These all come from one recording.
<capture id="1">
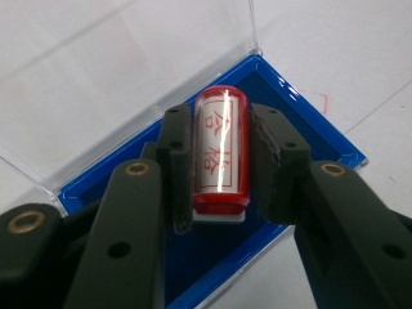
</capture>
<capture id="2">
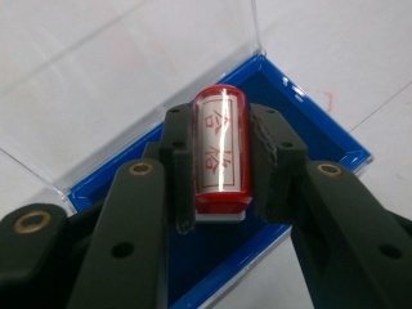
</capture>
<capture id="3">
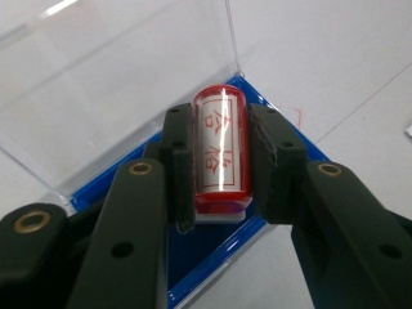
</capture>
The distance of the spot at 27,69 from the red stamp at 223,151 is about 18.8 cm.
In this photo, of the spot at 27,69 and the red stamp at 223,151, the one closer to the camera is the red stamp at 223,151.
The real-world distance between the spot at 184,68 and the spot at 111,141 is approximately 7.7 cm.
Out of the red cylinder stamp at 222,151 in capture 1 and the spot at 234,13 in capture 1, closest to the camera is the red cylinder stamp at 222,151 in capture 1.
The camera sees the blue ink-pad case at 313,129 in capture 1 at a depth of 14.6 cm.
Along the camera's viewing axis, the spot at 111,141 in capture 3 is 18.7 cm out.
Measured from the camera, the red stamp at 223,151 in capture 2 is 10.0 cm away.
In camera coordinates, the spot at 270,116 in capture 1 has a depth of 10.1 cm.
